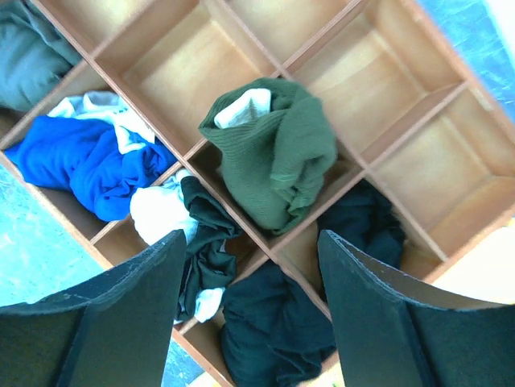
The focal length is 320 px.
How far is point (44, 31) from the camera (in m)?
0.19
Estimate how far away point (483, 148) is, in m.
0.23
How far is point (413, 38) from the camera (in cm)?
20.6
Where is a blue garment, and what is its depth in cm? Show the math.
Location: (72, 155)
Endpoints: (30, 129), (143, 187)
Size in pixels = sqrt((143 - 30)^2 + (187 - 129)^2) = 127 px
True size ≈ 7.6 cm
Distance from the camera = focal length * true size / size in pixels = 320 * 7.6 / 127 = 19.1 cm
